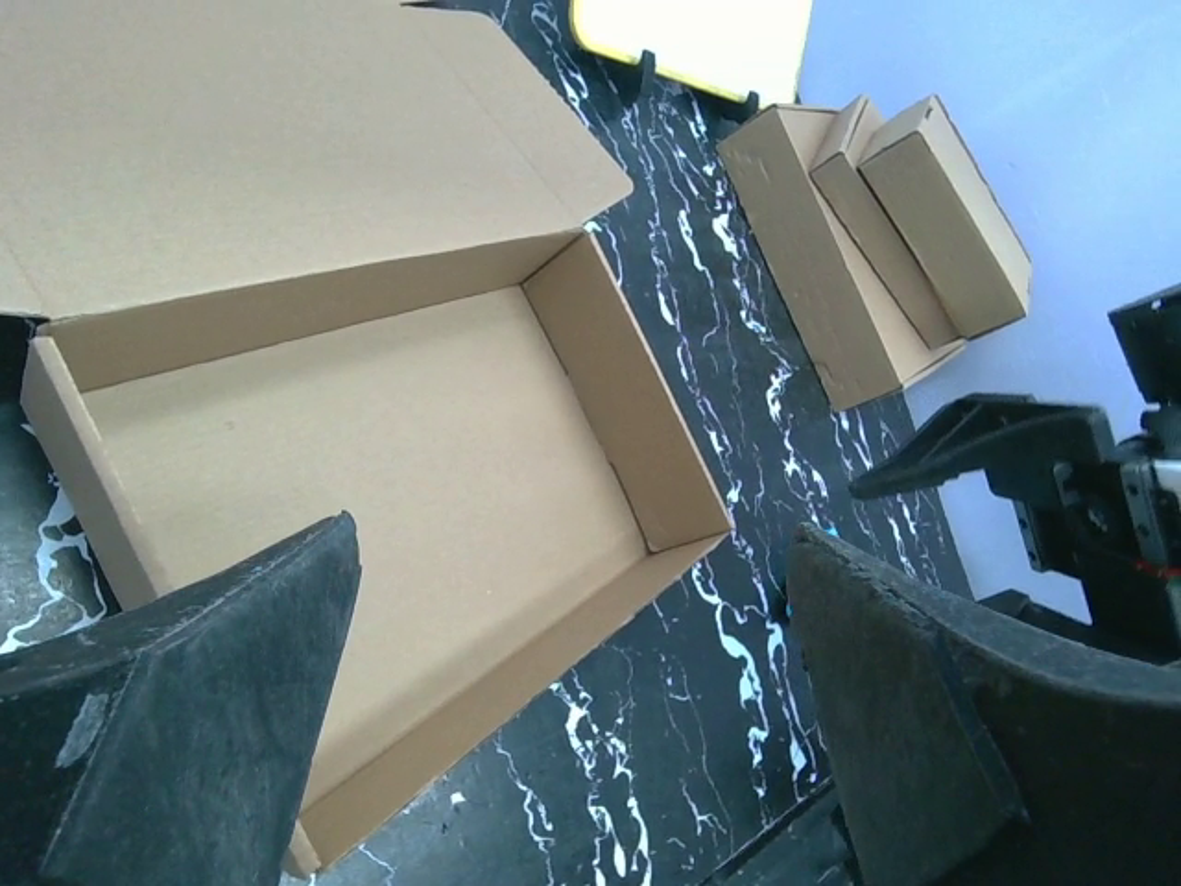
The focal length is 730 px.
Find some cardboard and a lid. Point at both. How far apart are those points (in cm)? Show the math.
Cardboard: pixel (301, 250), depth ~ 27.8 cm
Lid: pixel (207, 146), depth ~ 27.9 cm
Offset across the image ~ 5.6 cm
Depth offset = 27.9 - 27.8 = 0.1 cm
Total distance = sqrt(offset across the image**2 + depth offset**2) = sqrt(5.6**2 + 0.1**2) = 5.6 cm
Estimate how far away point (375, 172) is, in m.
0.324
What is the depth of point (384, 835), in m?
0.289
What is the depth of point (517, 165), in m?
0.383
